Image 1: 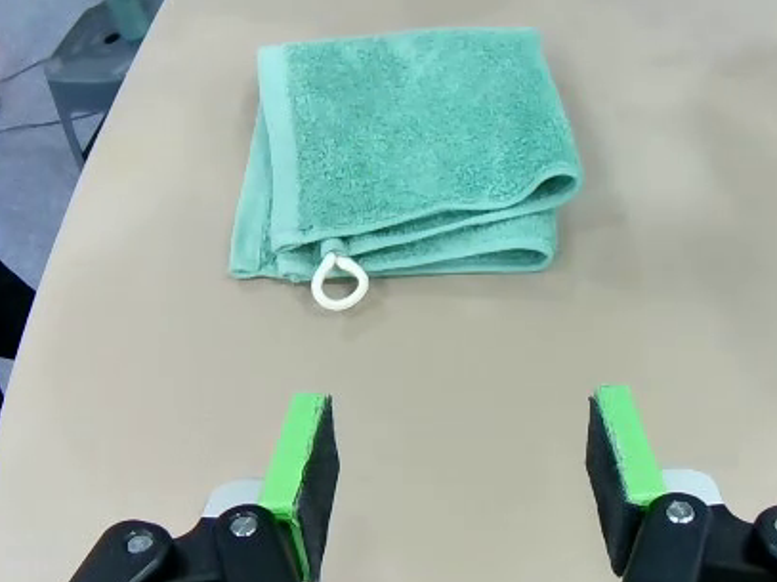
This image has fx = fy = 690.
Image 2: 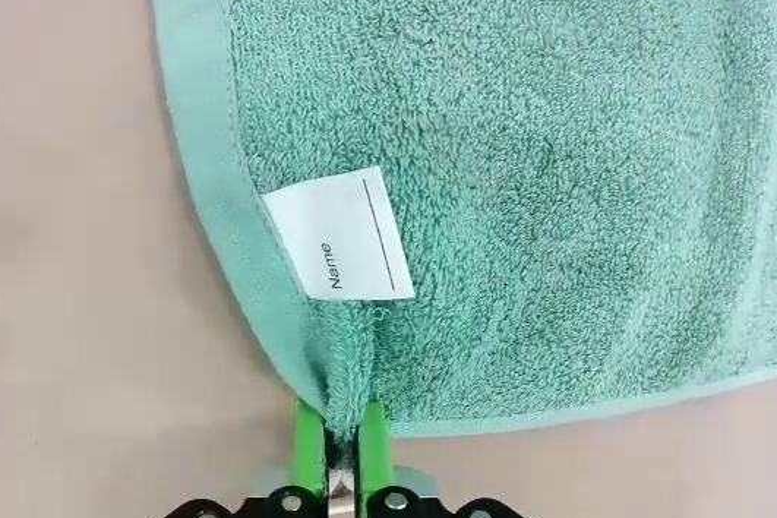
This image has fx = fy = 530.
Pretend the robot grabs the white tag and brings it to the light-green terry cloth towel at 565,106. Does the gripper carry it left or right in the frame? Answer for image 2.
right

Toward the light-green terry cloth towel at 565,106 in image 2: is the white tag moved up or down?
up

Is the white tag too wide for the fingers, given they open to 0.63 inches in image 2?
yes

